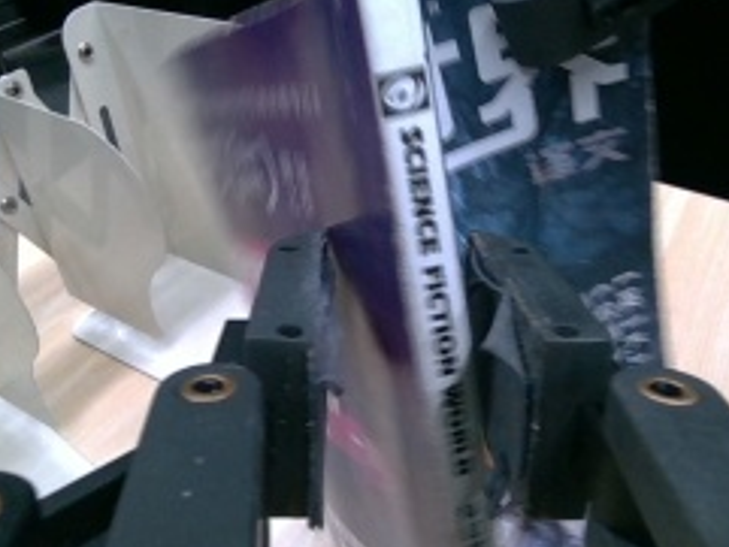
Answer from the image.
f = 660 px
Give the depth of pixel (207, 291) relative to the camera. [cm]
Close to 40.9 cm.
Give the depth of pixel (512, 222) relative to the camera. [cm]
Close to 18.9 cm.
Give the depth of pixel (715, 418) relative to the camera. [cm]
Close to 6.8 cm.
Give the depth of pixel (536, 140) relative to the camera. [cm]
Close to 18.1 cm.
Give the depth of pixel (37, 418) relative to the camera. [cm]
Close to 32.2 cm.
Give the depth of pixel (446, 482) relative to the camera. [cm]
Close to 12.6 cm.
